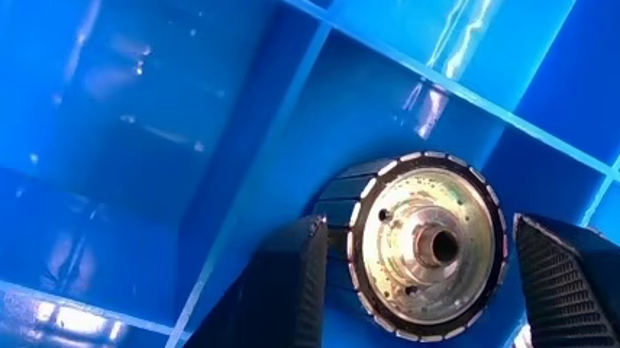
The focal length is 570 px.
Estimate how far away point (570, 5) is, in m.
0.136
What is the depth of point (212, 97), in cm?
11.8
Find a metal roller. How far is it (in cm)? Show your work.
Pixel: (416, 222)
Edges: (397, 158), (434, 341)
Size in the image = √((434 − 397)² + (341 − 158)²) = 187 px
True size ≈ 3.9 cm
Distance from the camera = focal length × true size ÷ size in the image = 570 × 3.9 ÷ 187 = 11.9 cm
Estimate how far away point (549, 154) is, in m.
0.123
